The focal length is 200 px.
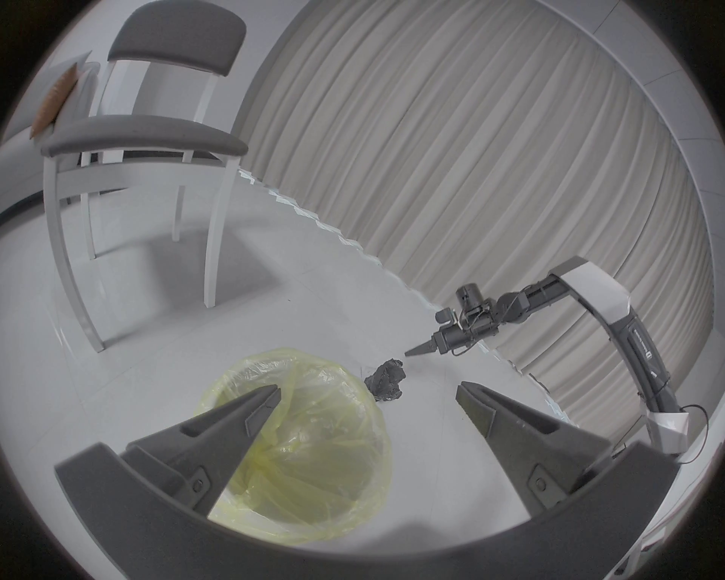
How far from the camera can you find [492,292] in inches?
45.42

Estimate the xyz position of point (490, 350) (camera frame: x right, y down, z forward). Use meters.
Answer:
(0.990, 0.454, 1.311)

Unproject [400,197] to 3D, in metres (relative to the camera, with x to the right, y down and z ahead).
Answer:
(0.239, -0.601, 1.167)

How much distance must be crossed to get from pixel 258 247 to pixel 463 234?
120.2cm

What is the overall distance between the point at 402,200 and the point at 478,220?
508 mm

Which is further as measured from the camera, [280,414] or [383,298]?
[383,298]

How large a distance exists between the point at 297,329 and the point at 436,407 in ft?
1.921

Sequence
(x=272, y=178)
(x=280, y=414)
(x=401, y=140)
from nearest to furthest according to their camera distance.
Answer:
(x=280, y=414) < (x=401, y=140) < (x=272, y=178)

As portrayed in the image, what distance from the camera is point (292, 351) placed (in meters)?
0.282

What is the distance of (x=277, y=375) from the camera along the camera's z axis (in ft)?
0.828

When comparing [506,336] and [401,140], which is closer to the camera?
[401,140]

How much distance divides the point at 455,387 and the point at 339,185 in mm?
1411

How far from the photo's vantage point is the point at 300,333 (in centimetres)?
61.2

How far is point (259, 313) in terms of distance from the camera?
0.579 metres

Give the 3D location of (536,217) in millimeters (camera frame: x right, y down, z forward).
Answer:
(1071, -457, 911)

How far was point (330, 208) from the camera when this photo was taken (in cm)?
135.7

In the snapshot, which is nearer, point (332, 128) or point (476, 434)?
point (476, 434)

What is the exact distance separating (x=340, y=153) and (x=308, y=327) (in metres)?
1.267

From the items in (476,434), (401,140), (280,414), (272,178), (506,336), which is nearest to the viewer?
(280,414)

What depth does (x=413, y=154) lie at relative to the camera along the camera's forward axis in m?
1.091

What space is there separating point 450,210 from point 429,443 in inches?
48.51

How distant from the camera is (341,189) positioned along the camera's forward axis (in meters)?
1.295

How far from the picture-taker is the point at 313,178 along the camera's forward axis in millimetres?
1313
